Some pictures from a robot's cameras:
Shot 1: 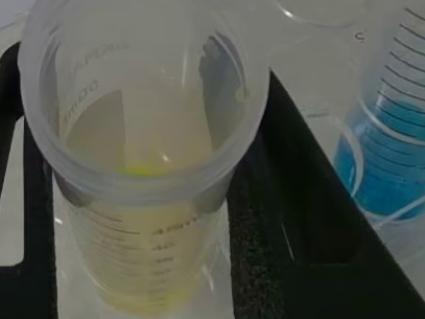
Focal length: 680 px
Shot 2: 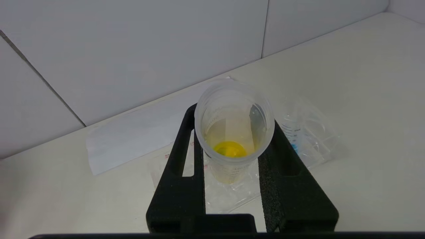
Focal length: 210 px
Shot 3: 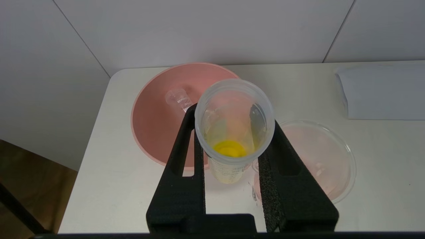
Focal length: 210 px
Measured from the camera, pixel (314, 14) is 0.300 m away.
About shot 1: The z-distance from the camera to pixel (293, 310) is 0.078 m.
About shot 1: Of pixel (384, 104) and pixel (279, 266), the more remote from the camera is pixel (384, 104).
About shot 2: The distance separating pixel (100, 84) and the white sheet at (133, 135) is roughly 0.105 m.
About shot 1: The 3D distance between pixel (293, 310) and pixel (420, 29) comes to 0.097 m.
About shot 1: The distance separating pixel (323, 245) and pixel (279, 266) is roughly 0.011 m.
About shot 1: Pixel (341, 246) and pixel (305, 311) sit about 0.015 m from each other.
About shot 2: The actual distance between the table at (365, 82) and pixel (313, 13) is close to 0.188 m.
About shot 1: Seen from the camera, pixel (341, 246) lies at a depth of 0.090 m.
